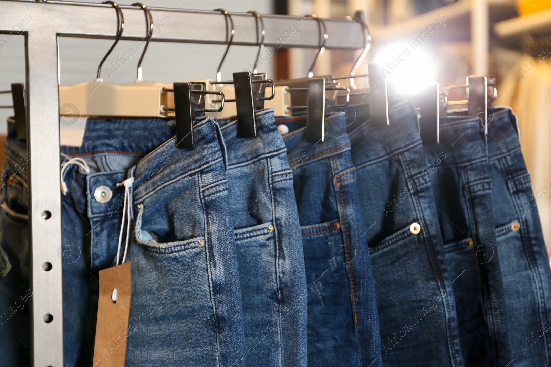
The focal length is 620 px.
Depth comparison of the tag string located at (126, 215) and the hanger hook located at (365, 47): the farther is the hanger hook.
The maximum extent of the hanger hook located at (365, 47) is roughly ten centimetres.
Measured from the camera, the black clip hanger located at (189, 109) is sixty centimetres away.
